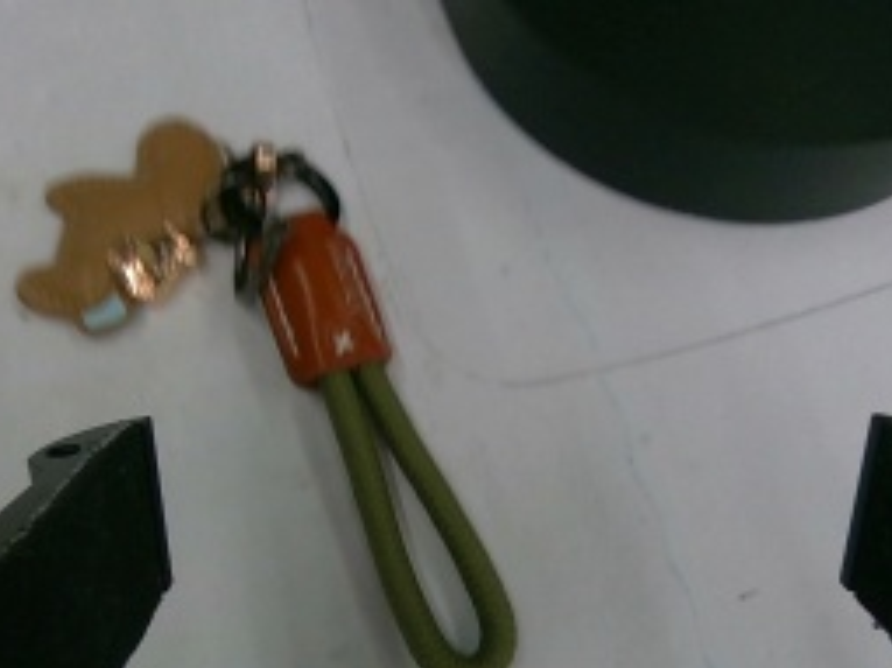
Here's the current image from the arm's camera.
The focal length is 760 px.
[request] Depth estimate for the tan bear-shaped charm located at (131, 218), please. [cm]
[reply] Looks like 17.4 cm.
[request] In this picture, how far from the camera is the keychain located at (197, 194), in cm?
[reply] The camera is 17.6 cm from the keychain located at (197, 194).
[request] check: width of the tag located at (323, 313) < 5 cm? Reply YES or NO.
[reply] YES
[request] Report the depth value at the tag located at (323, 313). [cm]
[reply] 15.6 cm.
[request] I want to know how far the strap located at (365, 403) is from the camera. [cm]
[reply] 16.0 cm, roughly.
